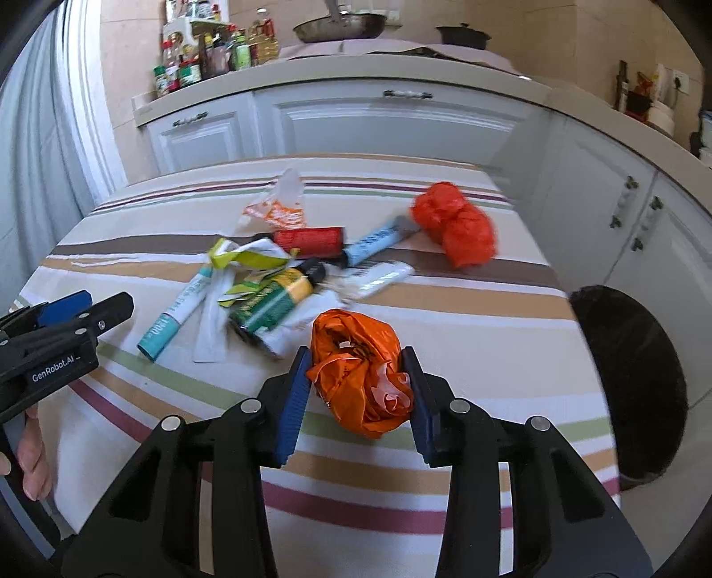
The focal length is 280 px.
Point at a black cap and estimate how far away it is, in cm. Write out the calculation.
Position in the image: (312, 267)
Edge pixels: (304, 261), (323, 280)
Size in the image = sqrt((323 - 304)**2 + (280 - 261)**2) = 27 px
Real size ~ 1.7 cm
Depth = focal length * real size / size in the image = 280 * 1.7 / 27 = 17.6 cm
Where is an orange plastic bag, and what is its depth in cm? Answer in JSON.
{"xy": [354, 374], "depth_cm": 9.5}
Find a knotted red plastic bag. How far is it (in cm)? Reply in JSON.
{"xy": [451, 221], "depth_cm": 18.6}
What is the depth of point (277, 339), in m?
0.138
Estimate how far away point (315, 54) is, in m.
0.546
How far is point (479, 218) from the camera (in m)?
0.177
